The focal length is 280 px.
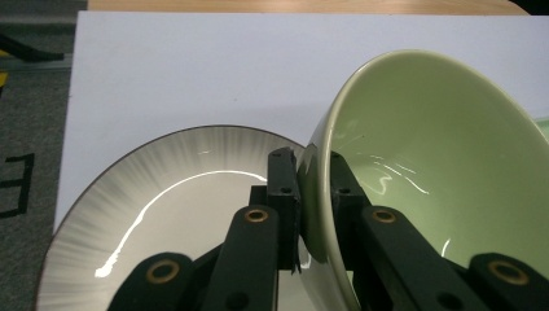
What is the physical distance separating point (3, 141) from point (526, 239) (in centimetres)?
113.0

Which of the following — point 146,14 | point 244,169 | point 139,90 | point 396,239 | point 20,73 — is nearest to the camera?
point 396,239

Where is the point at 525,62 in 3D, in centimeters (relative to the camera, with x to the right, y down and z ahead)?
(36.2, -13.4, 40.4)

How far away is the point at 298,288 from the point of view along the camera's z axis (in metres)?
0.174

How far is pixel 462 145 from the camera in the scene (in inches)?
4.78

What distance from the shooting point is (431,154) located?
0.134 meters

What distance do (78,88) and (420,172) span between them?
265mm

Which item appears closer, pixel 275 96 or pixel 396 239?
pixel 396 239

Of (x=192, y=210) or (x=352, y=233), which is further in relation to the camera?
(x=192, y=210)

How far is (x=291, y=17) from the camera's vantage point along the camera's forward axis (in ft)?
1.180

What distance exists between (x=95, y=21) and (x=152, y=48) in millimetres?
70

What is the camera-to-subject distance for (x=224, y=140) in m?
0.204

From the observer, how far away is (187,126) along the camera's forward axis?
0.234 meters

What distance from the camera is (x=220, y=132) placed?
0.662ft

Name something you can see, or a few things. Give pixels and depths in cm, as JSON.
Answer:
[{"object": "pale green bowl", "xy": [439, 175], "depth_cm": 13.8}]

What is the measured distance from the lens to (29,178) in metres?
0.766

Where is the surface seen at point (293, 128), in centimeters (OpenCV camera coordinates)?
(1.7, -2.4, 25.4)

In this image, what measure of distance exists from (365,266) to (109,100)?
9.57 inches
